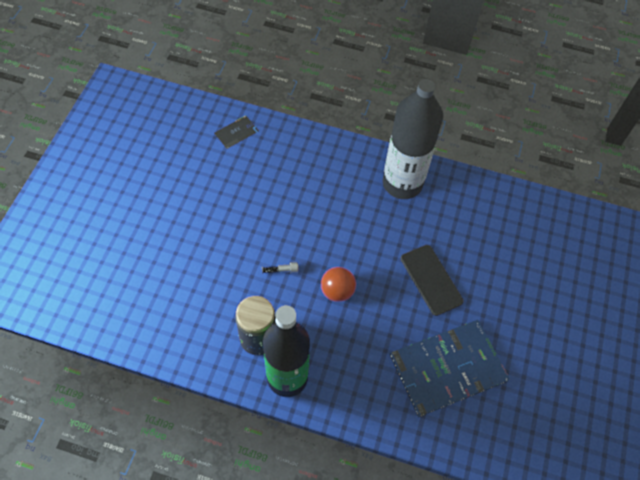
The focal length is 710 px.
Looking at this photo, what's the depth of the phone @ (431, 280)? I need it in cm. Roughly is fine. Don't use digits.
One hundred forty-one centimetres.
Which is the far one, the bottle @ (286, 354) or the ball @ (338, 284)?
The ball.
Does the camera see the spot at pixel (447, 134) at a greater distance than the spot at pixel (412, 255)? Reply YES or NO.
YES.
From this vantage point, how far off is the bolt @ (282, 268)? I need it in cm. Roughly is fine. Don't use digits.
One hundred forty centimetres.
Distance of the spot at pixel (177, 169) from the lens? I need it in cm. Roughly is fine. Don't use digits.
One hundred fifty-two centimetres.
